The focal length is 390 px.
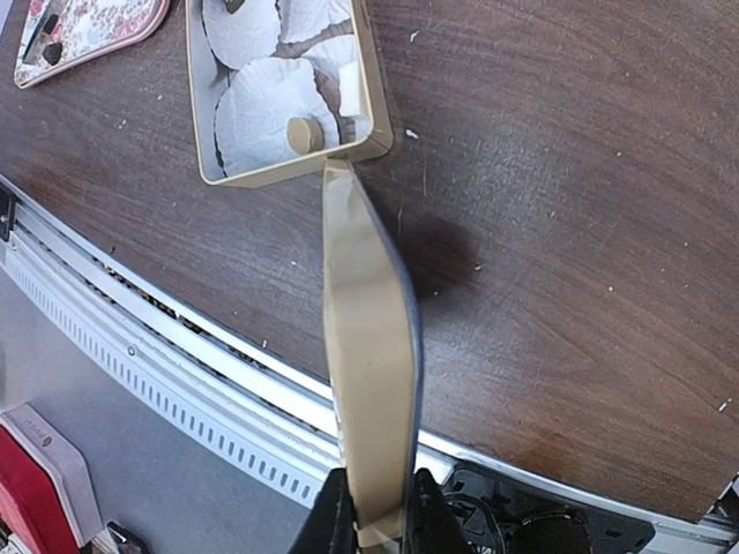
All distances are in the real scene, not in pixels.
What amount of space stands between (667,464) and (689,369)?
0.082 m

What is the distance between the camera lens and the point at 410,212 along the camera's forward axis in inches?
9.64

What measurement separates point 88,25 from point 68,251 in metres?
0.252

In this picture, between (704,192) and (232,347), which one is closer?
(704,192)

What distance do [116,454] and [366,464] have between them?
475 mm

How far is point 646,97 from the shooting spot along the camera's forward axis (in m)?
0.193

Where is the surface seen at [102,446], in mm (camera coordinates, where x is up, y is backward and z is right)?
(-215, -375, -342)

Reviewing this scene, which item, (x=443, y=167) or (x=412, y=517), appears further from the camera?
(x=443, y=167)

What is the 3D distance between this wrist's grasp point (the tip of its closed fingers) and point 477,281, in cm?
16.9

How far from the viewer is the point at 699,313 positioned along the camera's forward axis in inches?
8.02

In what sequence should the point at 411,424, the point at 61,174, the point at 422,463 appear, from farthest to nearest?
1. the point at 61,174
2. the point at 422,463
3. the point at 411,424

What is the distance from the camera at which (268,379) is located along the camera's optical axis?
0.291m

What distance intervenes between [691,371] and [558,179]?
0.556 feet

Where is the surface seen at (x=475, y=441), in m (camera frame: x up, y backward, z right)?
(-0.120, -0.258, 0.072)

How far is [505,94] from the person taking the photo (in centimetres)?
21.7

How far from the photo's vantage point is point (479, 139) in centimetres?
22.7

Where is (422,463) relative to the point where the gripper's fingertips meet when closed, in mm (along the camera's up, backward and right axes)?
(-86, -176, 33)

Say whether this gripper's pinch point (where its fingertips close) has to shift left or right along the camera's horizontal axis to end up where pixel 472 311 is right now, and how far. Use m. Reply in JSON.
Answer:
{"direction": "right", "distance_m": 0.061}

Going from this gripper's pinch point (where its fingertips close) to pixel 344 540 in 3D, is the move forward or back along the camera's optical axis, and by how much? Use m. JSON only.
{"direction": "back", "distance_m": 0.032}

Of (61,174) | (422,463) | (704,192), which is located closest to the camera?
(704,192)

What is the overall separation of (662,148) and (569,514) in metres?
0.273

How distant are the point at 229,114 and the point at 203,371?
21.0 centimetres

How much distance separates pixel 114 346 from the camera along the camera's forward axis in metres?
0.332

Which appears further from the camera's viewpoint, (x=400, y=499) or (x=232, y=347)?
(x=232, y=347)

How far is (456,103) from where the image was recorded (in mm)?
226

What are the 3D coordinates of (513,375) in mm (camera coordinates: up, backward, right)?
(-67, -244, 92)

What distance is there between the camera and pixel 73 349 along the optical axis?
0.358 m
